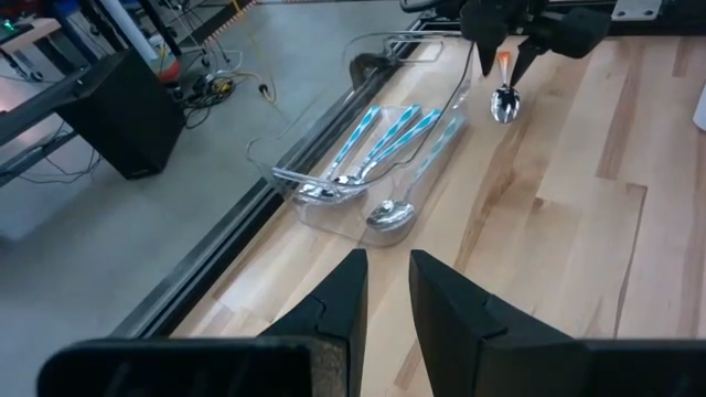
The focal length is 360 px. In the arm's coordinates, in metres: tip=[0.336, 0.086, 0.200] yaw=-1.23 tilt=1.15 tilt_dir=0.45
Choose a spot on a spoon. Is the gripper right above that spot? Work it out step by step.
Spoon: at (505, 97)
Going straight down, the gripper lands: below the image
Error right in the image ~ 0.139 m
Error up in the image ~ 0.348 m
Image right, in the arm's axes = (cos(yaw), sin(yaw)) = (cos(-1.23), sin(-1.23)) = (0.334, -0.942)
Image up, in the arm's axes = (-sin(yaw), cos(yaw)) = (0.942, 0.334)
Move = error right * image right + error up * image up = 0.139 * (0.334, -0.942) + 0.348 * (0.942, 0.334) = (0.374, -0.015) m
Target = tip + move = (0.336, 0.086) + (0.374, -0.015) = (0.710, 0.071) m
Length of the move = sqrt(0.374**2 + (-0.015)**2) = 0.374 m
Lined up (within 0.02 m)? 0.374 >= 0.02, so no
